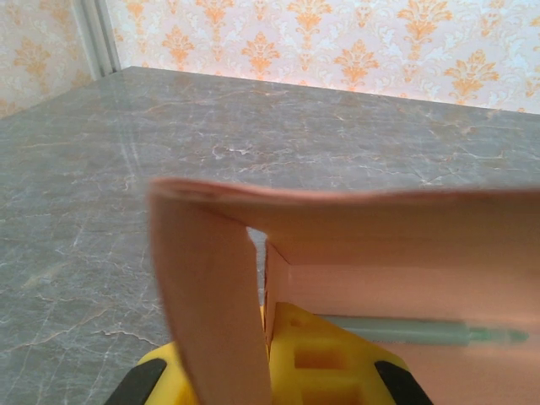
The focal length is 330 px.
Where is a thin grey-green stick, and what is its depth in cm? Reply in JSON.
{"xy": [422, 332], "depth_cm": 15.5}
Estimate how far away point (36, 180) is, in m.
0.28
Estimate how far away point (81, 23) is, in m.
0.53
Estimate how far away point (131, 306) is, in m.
0.18
